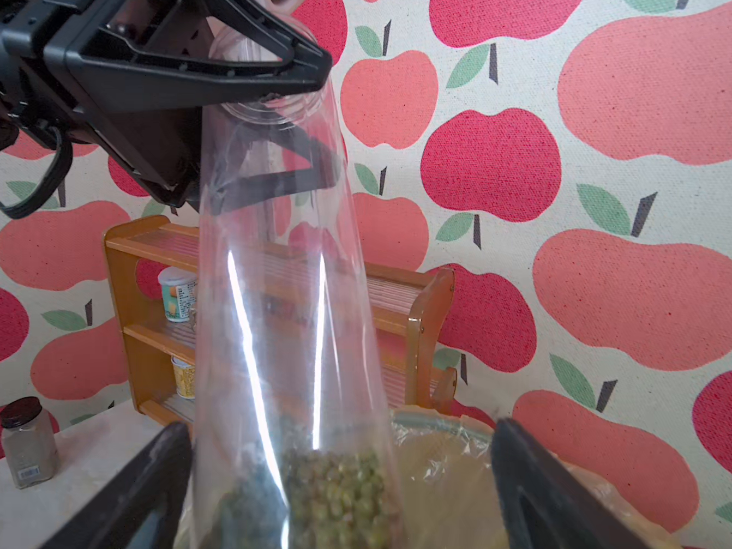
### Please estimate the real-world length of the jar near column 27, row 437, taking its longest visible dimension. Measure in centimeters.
11.3 cm or so.

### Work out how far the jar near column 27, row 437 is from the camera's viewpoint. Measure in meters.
Depth: 0.491 m.

